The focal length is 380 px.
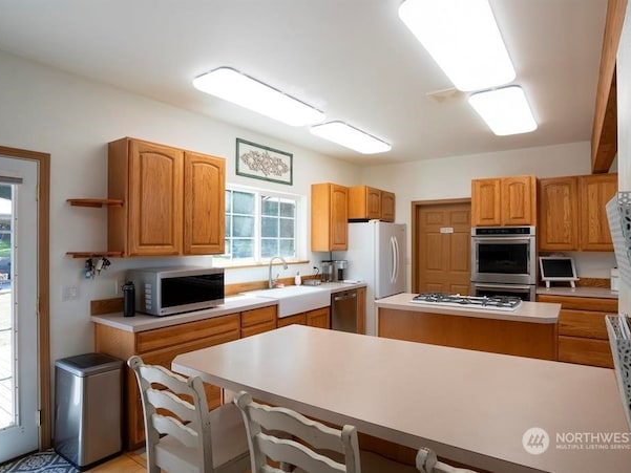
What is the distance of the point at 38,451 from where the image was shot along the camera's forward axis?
254cm

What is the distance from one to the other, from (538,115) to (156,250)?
3.62 meters

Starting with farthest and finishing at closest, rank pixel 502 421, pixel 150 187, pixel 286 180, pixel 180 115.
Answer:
pixel 286 180 > pixel 180 115 > pixel 150 187 > pixel 502 421

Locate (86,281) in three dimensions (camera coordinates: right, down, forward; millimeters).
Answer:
(-1690, 334, 2822)

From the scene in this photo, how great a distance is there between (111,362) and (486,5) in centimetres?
294

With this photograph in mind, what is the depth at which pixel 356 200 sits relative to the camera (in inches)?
204

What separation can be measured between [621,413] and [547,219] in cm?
380

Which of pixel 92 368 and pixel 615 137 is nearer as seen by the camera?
pixel 92 368

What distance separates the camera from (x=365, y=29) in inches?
84.5

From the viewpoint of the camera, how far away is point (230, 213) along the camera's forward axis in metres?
4.08

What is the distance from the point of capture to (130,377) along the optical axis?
8.43ft

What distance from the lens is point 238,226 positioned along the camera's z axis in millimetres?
4183

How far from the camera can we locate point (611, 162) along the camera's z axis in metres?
3.90

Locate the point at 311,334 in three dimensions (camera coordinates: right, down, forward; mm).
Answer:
(-23, 553, 2147)

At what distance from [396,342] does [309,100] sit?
7.07 feet

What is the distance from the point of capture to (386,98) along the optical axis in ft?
10.3

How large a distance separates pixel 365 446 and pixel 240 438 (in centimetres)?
52

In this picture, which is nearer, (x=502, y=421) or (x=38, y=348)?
(x=502, y=421)

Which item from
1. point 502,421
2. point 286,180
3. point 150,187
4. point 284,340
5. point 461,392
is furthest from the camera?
point 286,180

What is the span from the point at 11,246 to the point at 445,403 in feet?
8.94

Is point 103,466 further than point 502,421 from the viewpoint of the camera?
Yes

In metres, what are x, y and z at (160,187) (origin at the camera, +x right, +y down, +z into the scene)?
(-1.19, -0.38, 2.93)

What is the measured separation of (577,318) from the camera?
12.6 feet
